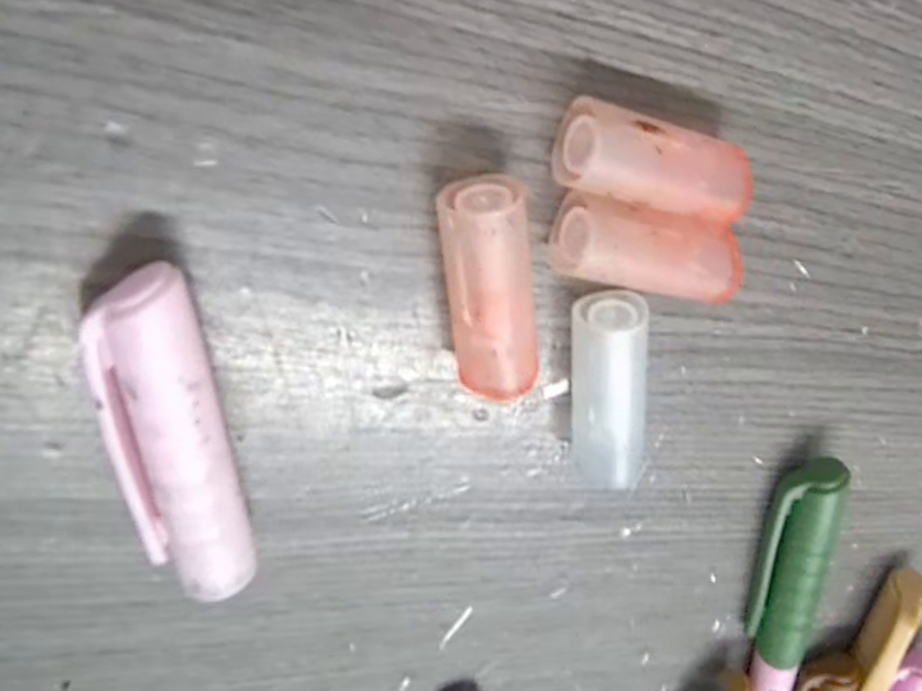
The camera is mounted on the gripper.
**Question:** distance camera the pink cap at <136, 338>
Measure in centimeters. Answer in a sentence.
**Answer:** The range from the camera to the pink cap at <136, 338> is 13.8 centimeters.

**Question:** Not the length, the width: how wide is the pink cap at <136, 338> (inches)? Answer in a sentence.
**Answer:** The pink cap at <136, 338> has a width of 0.8 inches.

